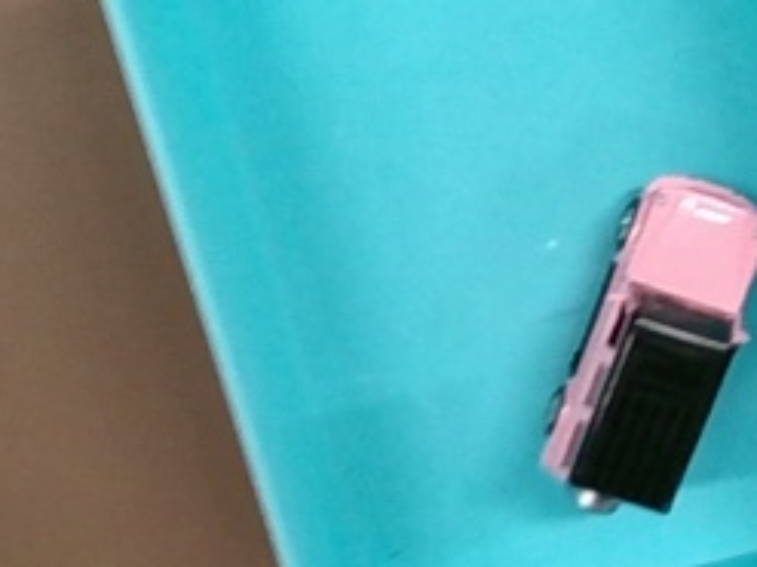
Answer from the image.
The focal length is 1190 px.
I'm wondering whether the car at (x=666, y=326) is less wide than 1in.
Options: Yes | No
No
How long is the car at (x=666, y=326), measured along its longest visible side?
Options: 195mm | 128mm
128mm
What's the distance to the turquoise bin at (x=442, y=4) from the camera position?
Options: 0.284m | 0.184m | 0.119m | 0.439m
0.439m
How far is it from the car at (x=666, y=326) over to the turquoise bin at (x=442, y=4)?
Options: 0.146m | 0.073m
0.146m
